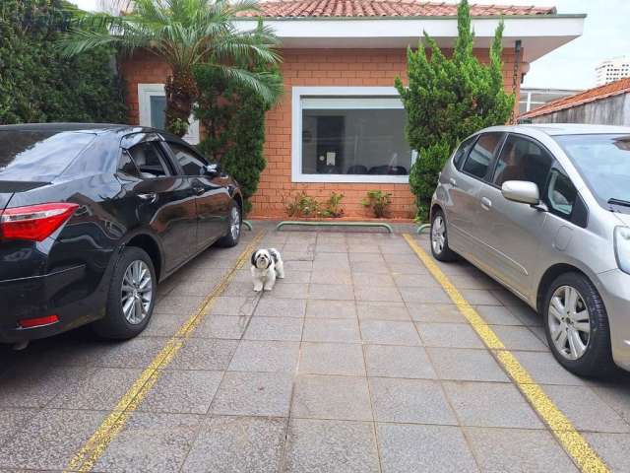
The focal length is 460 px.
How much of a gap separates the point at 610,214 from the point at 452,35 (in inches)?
241

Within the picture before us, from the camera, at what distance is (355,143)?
9.52 m

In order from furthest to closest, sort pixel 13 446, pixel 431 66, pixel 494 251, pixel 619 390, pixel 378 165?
pixel 378 165 > pixel 431 66 > pixel 494 251 > pixel 619 390 > pixel 13 446

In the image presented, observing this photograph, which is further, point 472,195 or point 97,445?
point 472,195

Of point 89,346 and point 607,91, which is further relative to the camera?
point 607,91

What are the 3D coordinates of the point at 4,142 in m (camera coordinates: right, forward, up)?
(-2.34, 3.49, 0.71)

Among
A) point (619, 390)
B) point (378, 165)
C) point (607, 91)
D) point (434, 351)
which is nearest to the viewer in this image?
point (619, 390)

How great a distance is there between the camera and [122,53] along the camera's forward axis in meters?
8.85

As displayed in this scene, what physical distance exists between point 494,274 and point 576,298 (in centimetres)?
135

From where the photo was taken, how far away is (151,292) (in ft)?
12.7

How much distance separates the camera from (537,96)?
21219 millimetres

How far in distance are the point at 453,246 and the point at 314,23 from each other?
484 centimetres

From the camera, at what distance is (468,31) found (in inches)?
297

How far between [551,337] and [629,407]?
0.68 m

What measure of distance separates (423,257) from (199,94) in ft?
15.6

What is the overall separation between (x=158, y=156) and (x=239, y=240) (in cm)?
298

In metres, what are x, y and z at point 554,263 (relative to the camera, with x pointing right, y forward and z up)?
(1.74, 3.36, -0.20)

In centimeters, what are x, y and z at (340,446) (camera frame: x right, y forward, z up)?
(13, 240, -109)

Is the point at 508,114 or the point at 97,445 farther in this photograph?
the point at 508,114

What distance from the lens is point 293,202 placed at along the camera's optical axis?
9.48m

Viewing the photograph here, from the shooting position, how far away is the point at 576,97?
14.5m

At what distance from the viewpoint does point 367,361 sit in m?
3.34

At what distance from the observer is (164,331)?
3.81 meters
